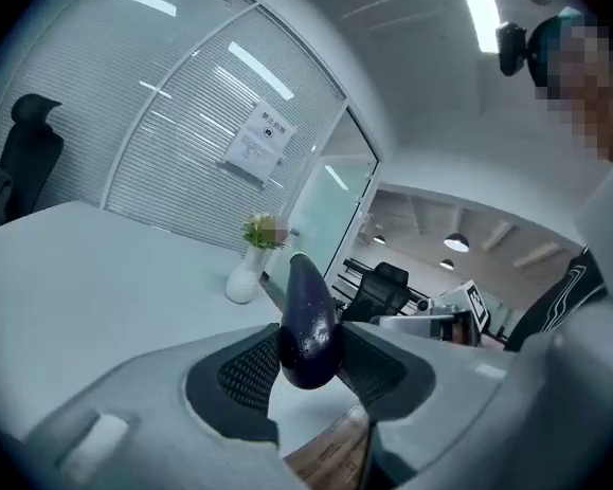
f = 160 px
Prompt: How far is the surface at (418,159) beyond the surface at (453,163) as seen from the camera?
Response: ~30 centimetres.

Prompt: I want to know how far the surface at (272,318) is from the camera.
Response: ~52 centimetres.

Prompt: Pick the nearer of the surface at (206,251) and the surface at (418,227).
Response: The surface at (206,251).

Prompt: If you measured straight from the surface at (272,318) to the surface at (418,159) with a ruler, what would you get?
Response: ~245 centimetres.

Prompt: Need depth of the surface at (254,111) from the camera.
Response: ~81 centimetres.

